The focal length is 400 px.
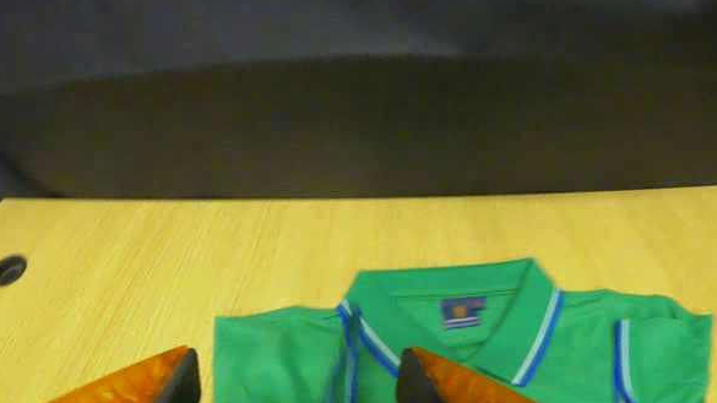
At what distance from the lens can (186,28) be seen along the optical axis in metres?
0.298

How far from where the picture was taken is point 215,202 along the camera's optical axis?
0.447m

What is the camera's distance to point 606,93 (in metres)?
0.365

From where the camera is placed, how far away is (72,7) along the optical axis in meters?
0.264

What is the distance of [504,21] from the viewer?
0.313 meters

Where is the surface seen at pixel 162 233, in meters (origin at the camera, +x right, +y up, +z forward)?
(-0.221, -0.042, 0.404)

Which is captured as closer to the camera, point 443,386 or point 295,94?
point 443,386

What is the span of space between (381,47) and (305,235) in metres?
0.229

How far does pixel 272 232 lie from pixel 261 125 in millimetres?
130

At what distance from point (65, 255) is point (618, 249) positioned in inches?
26.03

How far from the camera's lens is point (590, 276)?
1.209ft

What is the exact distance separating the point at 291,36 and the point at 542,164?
0.318m

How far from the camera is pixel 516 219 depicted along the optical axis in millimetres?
432

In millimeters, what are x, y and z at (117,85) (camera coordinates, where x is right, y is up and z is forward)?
(-237, 137, 325)

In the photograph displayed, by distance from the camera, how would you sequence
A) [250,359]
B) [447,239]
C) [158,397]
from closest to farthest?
[158,397] < [250,359] < [447,239]

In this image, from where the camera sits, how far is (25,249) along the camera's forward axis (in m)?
0.375

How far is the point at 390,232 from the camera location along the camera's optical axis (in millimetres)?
418

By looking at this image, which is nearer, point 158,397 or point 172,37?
point 158,397

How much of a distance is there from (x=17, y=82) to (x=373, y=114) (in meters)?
0.407

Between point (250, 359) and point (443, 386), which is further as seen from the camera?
point (250, 359)

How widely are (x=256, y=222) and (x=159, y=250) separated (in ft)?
0.377

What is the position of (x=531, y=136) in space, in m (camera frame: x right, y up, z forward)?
(0.193, 0.079, 0.399)

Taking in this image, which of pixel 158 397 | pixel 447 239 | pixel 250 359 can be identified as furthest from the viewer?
pixel 447 239
